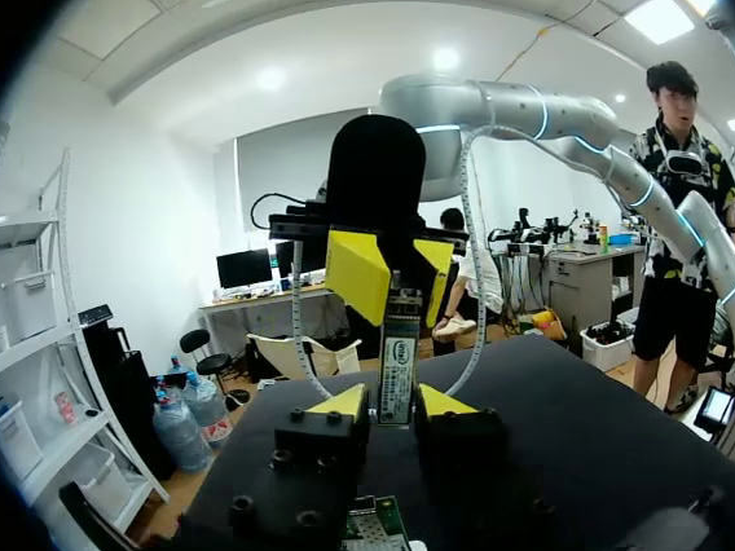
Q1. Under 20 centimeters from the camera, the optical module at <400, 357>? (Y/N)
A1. Y

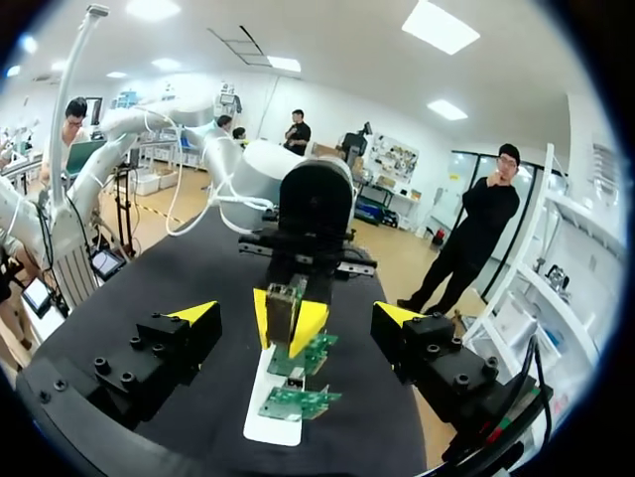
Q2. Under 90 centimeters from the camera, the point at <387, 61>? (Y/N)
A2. N

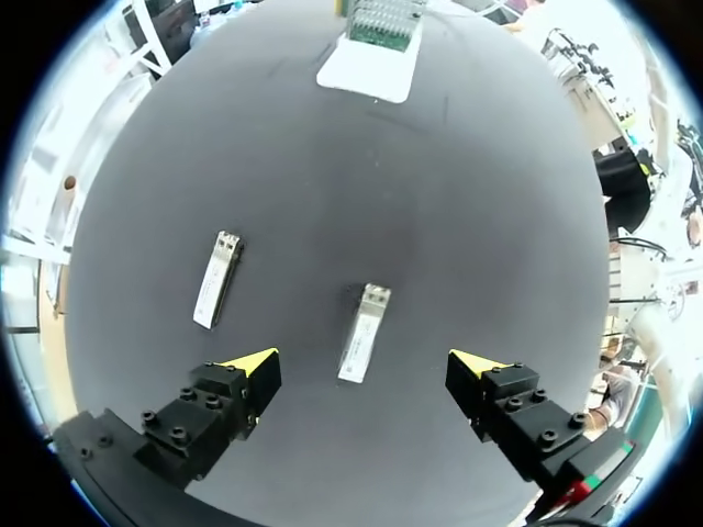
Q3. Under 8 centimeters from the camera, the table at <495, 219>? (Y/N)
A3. N

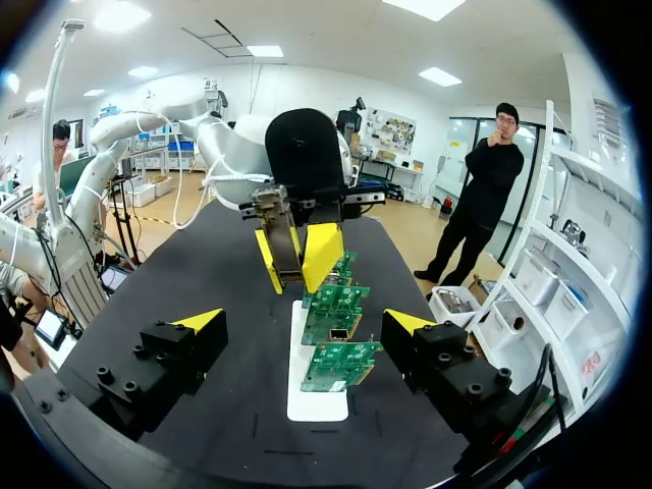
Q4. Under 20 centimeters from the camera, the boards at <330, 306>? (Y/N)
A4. N

